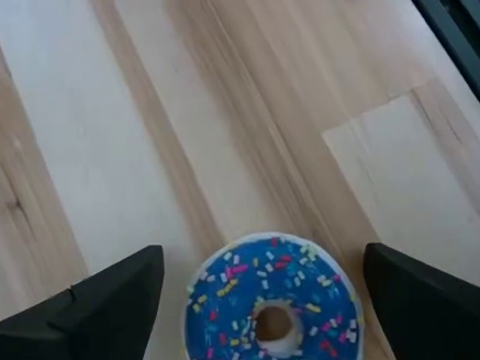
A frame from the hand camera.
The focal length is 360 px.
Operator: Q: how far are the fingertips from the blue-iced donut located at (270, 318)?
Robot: About 1 inch
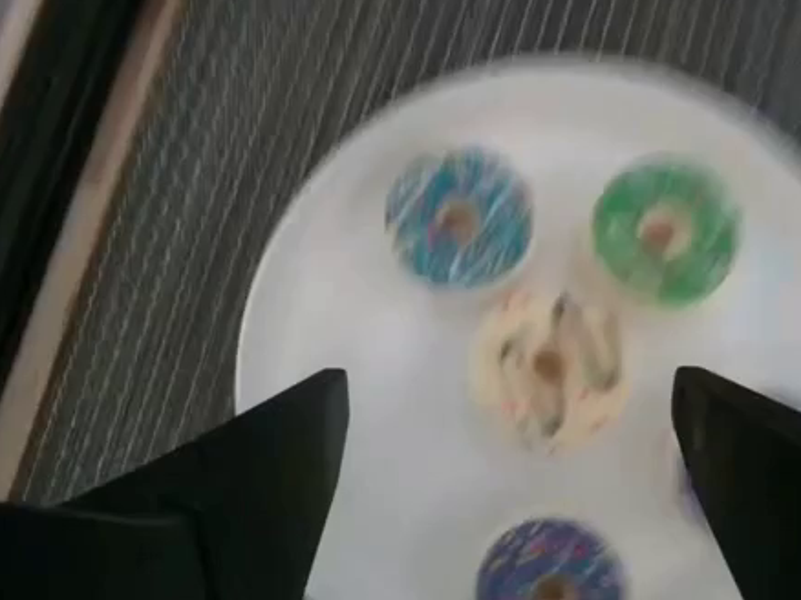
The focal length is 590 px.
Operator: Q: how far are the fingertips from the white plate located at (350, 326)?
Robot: About 4 inches
